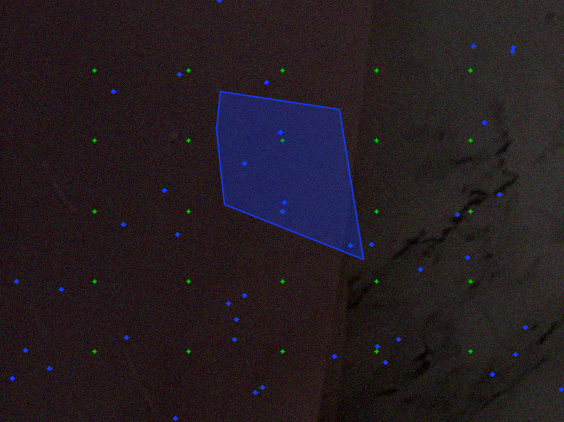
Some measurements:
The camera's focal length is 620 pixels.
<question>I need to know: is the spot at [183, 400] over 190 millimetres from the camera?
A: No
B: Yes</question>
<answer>A: No</answer>
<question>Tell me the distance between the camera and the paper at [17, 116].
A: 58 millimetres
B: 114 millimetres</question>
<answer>B: 114 millimetres</answer>
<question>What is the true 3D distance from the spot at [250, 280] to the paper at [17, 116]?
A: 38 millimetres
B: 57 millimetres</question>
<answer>B: 57 millimetres</answer>
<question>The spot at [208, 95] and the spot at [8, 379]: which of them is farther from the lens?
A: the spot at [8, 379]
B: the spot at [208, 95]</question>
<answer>A: the spot at [8, 379]</answer>
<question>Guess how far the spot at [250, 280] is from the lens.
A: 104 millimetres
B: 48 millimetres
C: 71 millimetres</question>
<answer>A: 104 millimetres</answer>
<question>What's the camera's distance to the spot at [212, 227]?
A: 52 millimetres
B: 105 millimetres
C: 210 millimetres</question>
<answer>B: 105 millimetres</answer>
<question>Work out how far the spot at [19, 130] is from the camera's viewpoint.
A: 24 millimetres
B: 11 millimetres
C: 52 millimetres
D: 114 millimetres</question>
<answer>D: 114 millimetres</answer>
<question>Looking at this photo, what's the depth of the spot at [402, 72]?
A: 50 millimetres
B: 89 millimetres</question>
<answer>B: 89 millimetres</answer>
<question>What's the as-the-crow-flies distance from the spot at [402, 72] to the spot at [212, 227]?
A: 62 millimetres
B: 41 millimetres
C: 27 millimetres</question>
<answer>B: 41 millimetres</answer>
